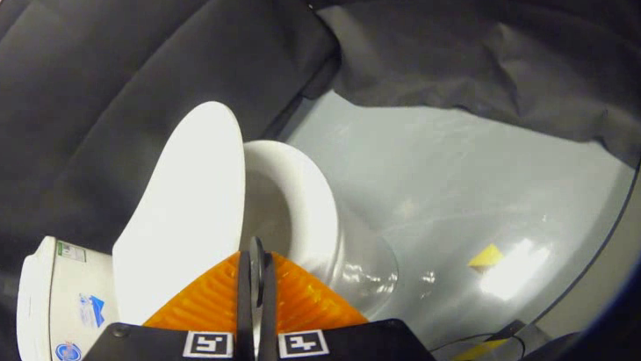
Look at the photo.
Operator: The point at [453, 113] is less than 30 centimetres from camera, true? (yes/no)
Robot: No.
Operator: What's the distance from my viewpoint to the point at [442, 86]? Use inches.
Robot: 26.6 inches or so.
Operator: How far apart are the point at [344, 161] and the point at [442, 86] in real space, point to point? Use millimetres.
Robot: Roughly 356 millimetres.
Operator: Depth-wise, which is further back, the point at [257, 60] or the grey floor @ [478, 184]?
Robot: The point at [257, 60] is the farther one.
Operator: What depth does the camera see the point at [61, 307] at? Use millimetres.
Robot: Roughly 283 millimetres.
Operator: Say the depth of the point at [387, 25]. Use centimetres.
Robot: Looks like 62.1 centimetres.
